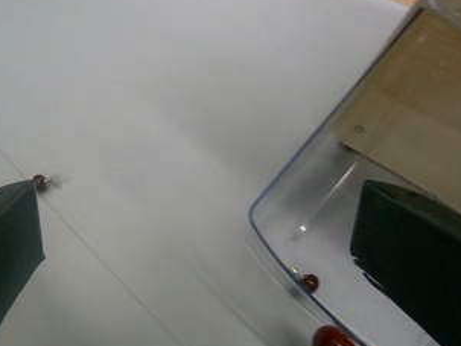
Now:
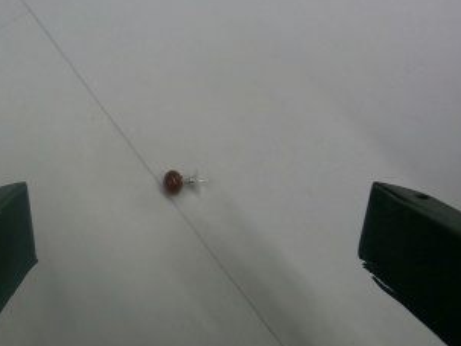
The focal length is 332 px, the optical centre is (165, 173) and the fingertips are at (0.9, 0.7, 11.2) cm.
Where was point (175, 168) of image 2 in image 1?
[44, 173]
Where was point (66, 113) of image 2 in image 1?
out of view
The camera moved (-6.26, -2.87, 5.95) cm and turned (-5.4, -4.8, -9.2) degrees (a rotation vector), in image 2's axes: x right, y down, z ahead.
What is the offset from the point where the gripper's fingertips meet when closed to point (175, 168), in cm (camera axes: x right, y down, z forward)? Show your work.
In image 1: (44, 173)
Lens distortion: small
Corrected for the turn = (44, 173) rotated by (5.4, 4.8, 9.2) degrees = (78, 125)
Disparity in x = 78 - 175 = -97 px
Pixels from centre = 78 - 165 = -87 px
Depth = (focal length * move right - pixels from centre * move ahead) / disparity = (332 * (-6.26) - (-87) * 5.95) / (-97) = (-2078.32 - (-517.65)) / (-97) = -1560.67 / (-97) = 16.1 cm
Right of the camera = (x - centre x) * depth / focal length = (175 - 165) * 16.1 / 332 = 0.5 cm
Down from the camera = (y - centre y) * depth / focal length = (168 - 173) * 16.1 / 332 = -0.2 cm
From the fingertips = (right, down, depth) - fingertips = (0.5, -0.2, 16.1) - (0.9, 0.7, 11.2) = (-0.4, -0.9, 4.9) cm
Between the fingers? no
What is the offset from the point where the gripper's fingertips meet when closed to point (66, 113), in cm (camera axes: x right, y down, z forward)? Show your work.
In image 1: out of view, so can't triangulate
Estimated depth ~ 17.7 cm
Right of the camera = (x - centre x) * depth / focal length = (66 - 165) * 17.7 / 332 = -5.3 cm
Down from the camera = (y - centre y) * depth / focal length = (113 - 173) * 17.7 / 332 = -3.2 cm
From the fingertips = (right, down, depth) - fingertips = (-5.3, -3.2, 17.7) - (0.9, 0.7, 11.2) = (-6.2, -3.9, 6.5) cm
Between the fingers? no
